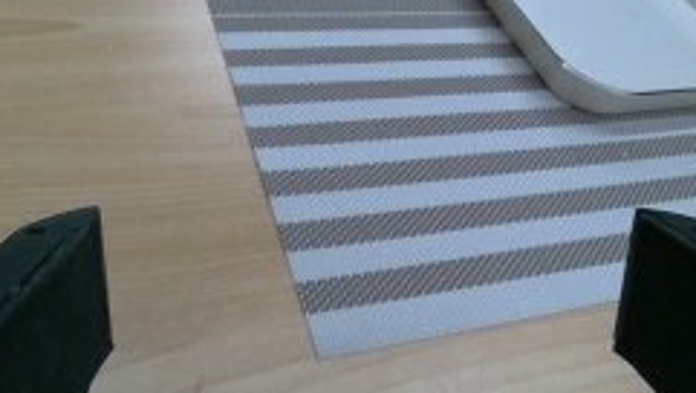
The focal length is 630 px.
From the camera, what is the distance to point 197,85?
0.791 feet

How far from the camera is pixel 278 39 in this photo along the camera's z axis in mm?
271

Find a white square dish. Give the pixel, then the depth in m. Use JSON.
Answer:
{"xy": [628, 13], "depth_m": 0.356}

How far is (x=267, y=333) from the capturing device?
182mm

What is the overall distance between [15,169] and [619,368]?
0.20 meters

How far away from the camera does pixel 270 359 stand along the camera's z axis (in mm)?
177

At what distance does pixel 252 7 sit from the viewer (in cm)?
28.2

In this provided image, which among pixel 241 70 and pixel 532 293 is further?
pixel 241 70

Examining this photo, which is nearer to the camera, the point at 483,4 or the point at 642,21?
the point at 483,4

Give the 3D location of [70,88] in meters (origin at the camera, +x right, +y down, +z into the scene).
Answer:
(-0.102, -0.040, 0.225)

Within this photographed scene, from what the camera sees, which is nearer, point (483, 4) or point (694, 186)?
point (694, 186)

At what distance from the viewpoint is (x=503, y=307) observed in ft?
0.68

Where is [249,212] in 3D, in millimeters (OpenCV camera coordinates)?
(-33, 5, 208)

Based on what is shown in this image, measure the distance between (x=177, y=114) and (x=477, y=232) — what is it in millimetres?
117

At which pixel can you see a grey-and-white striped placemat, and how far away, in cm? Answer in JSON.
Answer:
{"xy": [376, 105], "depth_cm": 25.8}

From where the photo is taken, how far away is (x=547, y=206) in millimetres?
244

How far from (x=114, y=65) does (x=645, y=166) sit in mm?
223

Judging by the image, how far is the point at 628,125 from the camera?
0.950ft

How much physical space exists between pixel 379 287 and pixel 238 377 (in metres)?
0.05
